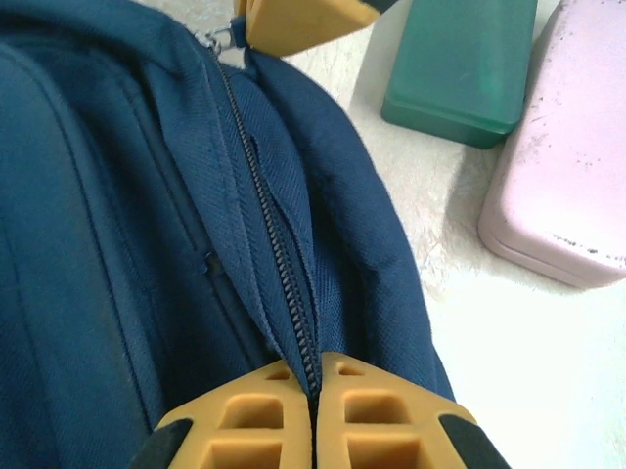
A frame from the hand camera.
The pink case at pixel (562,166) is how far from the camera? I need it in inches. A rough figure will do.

approx. 7 inches

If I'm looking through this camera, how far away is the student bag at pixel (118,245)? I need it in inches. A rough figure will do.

approx. 4 inches

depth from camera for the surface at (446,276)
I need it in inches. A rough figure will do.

approx. 7 inches

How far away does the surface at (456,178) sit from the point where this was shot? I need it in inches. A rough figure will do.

approx. 8 inches

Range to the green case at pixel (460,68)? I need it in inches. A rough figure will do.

approx. 8 inches

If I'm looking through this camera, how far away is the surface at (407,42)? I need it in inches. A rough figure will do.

approx. 8 inches

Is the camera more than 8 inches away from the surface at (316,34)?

no

